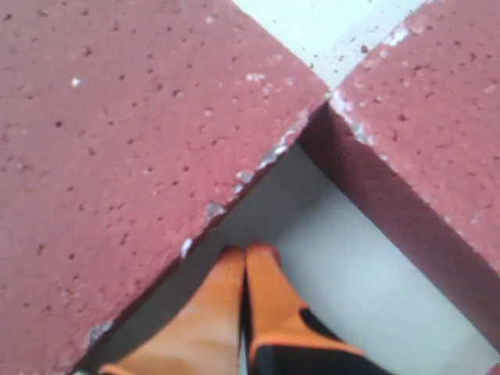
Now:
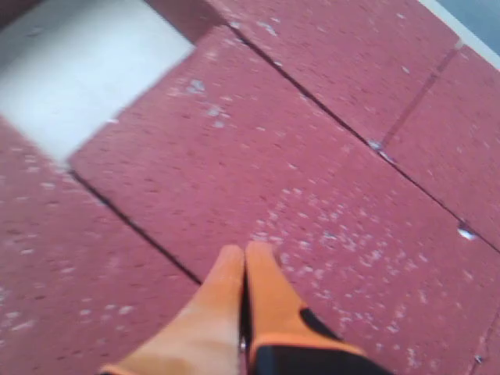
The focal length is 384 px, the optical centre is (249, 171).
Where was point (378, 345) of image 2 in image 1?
out of view
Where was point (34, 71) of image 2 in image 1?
out of view
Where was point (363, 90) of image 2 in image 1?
out of view
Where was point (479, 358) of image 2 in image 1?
out of view
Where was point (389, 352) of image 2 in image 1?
out of view
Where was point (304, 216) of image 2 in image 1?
out of view
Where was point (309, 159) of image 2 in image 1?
out of view
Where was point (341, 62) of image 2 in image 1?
out of view
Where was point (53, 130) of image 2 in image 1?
out of view
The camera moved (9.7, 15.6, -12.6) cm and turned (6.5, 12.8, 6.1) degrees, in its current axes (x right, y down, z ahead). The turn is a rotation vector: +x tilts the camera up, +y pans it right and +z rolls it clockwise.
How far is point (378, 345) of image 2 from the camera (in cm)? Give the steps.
In image 1: out of view, so can't triangulate
Depth by eye ≈ 19.6 cm
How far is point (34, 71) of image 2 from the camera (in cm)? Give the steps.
In image 1: out of view, so can't triangulate
Depth by eye ≈ 24.6 cm
